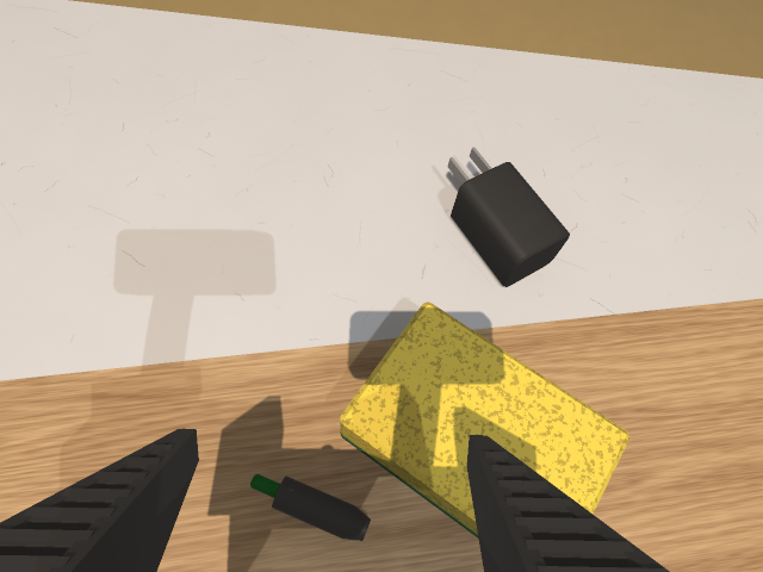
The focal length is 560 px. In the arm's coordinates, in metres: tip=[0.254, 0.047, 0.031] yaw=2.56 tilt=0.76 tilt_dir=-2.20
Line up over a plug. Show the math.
Plug: at (314, 507)
Where the gripper would land, going straight down: (336, 485)
Offset right in the picture ~ -0.007 m
Offset up in the picture ~ -0.009 m
Picture right, in the arm's axes = (cos(yaw), sin(yaw)) = (cos(2.56), sin(2.56)) = (-0.836, 0.549)
Picture up, in the arm's axes = (-sin(yaw), cos(yaw)) = (-0.549, -0.836)
Move = offset right * picture right + offset up * picture up = -0.007 * (-0.836, 0.549) + (-0.009) * (-0.549, -0.836) = (0.011, 0.004) m
Goal = tip + move = (0.254, 0.047) + (0.011, 0.004) = (0.265, 0.051) m
Length of the move = sqrt(0.011**2 + 0.004**2) = 0.012 m
Lined up to begin with (within 0.02 m)? 0.012 < 0.02, so yes
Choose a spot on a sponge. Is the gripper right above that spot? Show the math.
Sponge: at (473, 396)
Where the gripper would land, going straight down: (336, 485)
Offset right in the picture ~ 0.049 m
Offset up in the picture ~ 0.029 m
Picture right, in the arm's axes = (cos(yaw), sin(yaw)) = (cos(2.56), sin(2.56)) = (-0.836, 0.549)
Picture up, in the arm's axes = (-sin(yaw), cos(yaw)) = (-0.549, -0.836)
Move = offset right * picture right + offset up * picture up = 0.049 * (-0.836, 0.549) + 0.029 * (-0.549, -0.836) = (-0.057, 0.003) m
Goal = tip + move = (0.254, 0.047) + (-0.057, 0.003) = (0.197, 0.050) m
Length of the move = sqrt((-0.057)**2 + 0.003**2) = 0.057 m
Lined up (within 0.02 m)? 0.057 >= 0.02, so no
